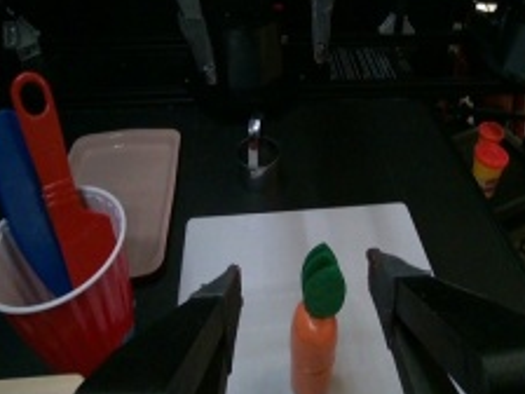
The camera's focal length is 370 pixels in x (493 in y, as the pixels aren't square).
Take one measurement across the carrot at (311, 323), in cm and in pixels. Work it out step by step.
Actual size ≈ 3.0 cm
Edges: (294, 321), (336, 327)
Size in pixels = √((336 - 294)² + (327 - 321)²) = 42 px
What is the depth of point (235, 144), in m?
0.526
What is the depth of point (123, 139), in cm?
51.2
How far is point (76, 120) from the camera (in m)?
0.542
